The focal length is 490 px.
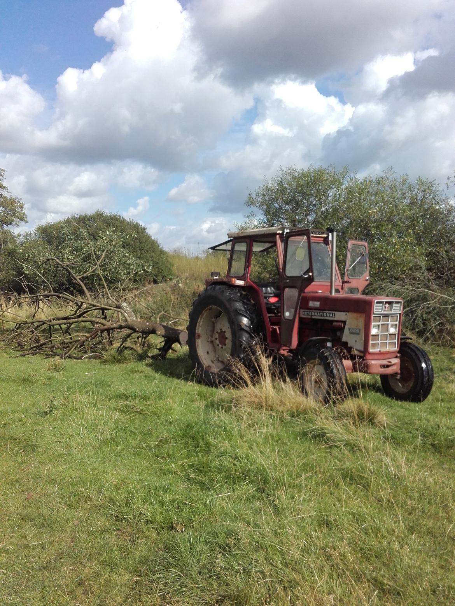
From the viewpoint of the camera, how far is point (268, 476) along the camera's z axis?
375 cm

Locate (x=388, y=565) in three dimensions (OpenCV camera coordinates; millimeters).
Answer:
(895, 1461, 2740)

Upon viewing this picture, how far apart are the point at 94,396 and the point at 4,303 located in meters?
7.31

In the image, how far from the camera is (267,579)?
258cm

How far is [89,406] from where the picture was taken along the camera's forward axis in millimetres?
5711

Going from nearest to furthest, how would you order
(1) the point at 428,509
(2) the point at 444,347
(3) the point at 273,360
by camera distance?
(1) the point at 428,509 → (3) the point at 273,360 → (2) the point at 444,347

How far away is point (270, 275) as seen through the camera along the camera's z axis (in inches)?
440

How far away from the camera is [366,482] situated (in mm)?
3684

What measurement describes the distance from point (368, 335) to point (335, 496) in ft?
9.25

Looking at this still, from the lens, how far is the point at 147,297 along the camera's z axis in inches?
587

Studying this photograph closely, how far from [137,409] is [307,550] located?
3.11 m

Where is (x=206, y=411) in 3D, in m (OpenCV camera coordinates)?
(-0.24, 1.23, 5.61)

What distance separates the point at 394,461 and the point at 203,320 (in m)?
4.51

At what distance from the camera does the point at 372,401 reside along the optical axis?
6.29 metres

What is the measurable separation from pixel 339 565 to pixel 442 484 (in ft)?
4.42

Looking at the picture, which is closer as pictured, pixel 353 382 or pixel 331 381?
pixel 331 381

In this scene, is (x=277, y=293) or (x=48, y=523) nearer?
(x=48, y=523)

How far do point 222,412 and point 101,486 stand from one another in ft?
5.83

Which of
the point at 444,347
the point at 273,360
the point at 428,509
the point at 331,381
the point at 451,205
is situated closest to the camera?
the point at 428,509

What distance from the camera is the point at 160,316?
517 inches

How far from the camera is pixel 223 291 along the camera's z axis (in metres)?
7.35

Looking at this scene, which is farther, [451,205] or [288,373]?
[451,205]

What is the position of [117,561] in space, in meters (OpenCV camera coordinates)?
(-0.66, 1.57, 2.98)
